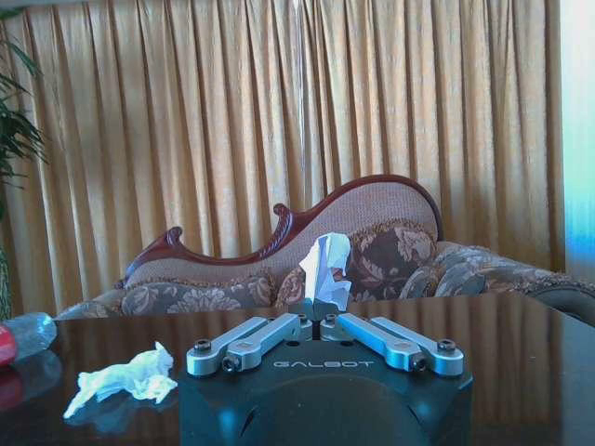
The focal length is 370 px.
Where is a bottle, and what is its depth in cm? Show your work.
Location: (23, 337)
Opposite edges: (18, 317), (30, 354)
Apparent size = √((30 − 18)² + (354 − 317)²) = 39 px
True size ≈ 5.9 cm
Distance = focal length × true size ÷ apparent size = 370 × 5.9 ÷ 39 = 56.0 cm
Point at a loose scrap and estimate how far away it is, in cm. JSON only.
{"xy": [125, 381], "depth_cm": 42.2}
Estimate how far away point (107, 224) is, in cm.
248.4
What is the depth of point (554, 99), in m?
2.313
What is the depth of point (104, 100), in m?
2.397
